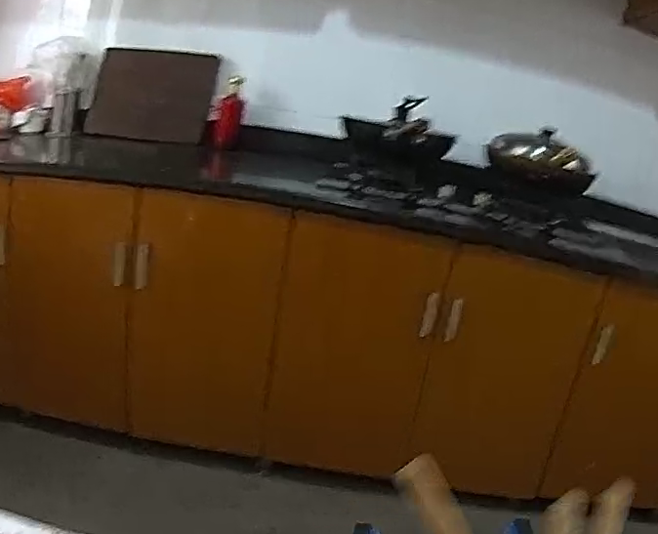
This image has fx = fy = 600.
**Question:** Who's closer to the camera, point (226,56) or point (393,182)?
**Answer:** Point (393,182).

**Question:** Distance from point (489,271) to point (76,98)?
**Answer:** Approximately 1.45 metres.

**Question:** Quick check: how far is point (226,56) from point (393,182)?
**Answer:** Approximately 0.74 metres.

**Question:** Tell me the distance from the viewpoint to point (489,271).
**Answer:** Approximately 1.37 metres.

**Question:** In terms of distance from the camera, by what margin does point (61,38) exceed point (14,324)?
**Answer:** Approximately 0.34 metres.

**Question:** Is point (117,244) nearer to the camera than point (76,98), or the other way round?
**Answer:** Point (117,244).

